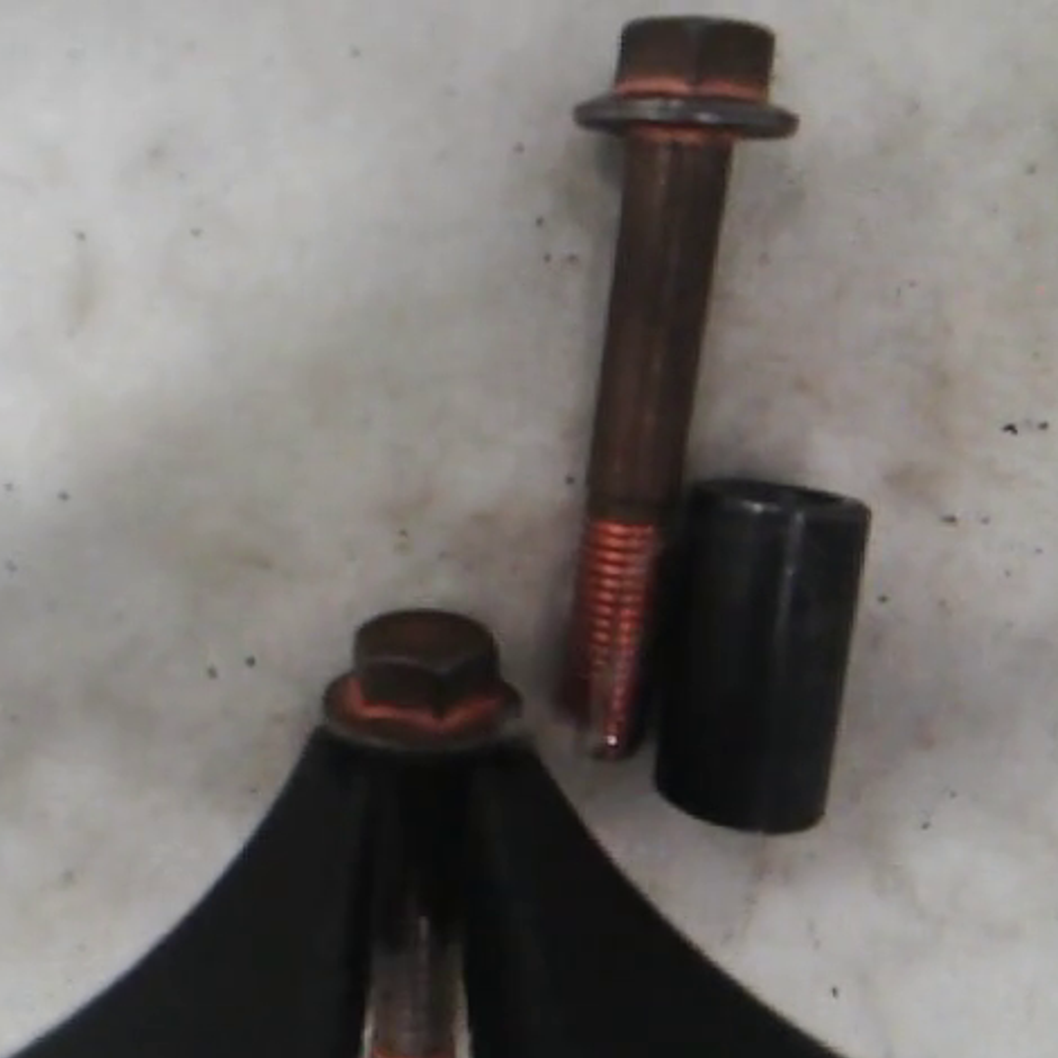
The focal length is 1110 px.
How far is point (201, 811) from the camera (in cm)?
12.3
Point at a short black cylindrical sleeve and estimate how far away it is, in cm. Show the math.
Position in the image: (761, 656)
Edges: (724, 828), (778, 483)
Size in pixels = √((778 − 724)² + (828 − 483)²) = 349 px
Actual size ≈ 3.6 cm
Depth = focal length × actual size ÷ size in pixels = 1110 × 3.6 ÷ 349 = 11.4 cm
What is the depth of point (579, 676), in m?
0.119
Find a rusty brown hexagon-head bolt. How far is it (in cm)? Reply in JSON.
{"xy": [424, 680], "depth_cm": 11.0}
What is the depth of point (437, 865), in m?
0.110
